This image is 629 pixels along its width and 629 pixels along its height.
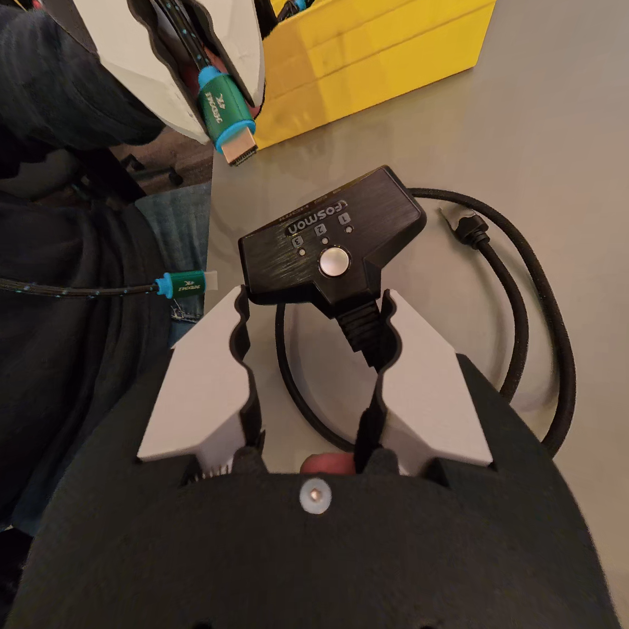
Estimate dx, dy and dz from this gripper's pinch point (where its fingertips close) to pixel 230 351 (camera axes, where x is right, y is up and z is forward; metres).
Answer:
(-0.029, -0.027, -0.064)

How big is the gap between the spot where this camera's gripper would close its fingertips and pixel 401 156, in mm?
208

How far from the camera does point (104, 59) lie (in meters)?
0.11

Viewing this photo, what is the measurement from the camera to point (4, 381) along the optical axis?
0.692 feet

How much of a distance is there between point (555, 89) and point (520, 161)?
86 millimetres

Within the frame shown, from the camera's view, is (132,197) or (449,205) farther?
(132,197)

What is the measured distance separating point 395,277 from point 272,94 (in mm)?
232

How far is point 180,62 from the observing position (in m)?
0.14

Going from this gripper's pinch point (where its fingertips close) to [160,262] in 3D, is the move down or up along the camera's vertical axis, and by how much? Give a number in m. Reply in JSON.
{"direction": "up", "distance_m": 0.047}

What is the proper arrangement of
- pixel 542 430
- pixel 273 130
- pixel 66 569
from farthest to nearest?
1. pixel 273 130
2. pixel 542 430
3. pixel 66 569

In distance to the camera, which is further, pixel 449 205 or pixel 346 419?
pixel 449 205

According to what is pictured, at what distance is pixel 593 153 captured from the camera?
21.5 centimetres

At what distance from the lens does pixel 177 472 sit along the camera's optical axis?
0.06 metres

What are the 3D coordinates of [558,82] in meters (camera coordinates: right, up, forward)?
(0.227, 0.216, 0.246)

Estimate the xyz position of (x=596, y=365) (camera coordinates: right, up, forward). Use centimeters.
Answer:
(18.2, -3.3, 17.0)

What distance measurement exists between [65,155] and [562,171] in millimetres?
1501

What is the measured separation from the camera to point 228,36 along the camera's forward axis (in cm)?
10.4

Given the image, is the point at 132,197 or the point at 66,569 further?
the point at 132,197

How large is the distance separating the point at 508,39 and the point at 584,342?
32.8cm

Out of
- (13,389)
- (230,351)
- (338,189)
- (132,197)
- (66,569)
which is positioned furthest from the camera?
(132,197)

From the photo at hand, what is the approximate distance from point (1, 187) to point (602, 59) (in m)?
1.50

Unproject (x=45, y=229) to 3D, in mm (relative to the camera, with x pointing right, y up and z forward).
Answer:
(-292, 93, 287)

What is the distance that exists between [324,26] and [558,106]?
0.724 ft

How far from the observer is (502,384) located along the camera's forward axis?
18.1 centimetres

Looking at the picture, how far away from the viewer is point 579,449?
159 mm

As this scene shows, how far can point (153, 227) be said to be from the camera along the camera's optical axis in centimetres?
34.4

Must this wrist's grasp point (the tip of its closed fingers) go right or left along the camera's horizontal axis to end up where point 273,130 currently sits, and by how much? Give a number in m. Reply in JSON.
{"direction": "left", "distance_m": 0.049}
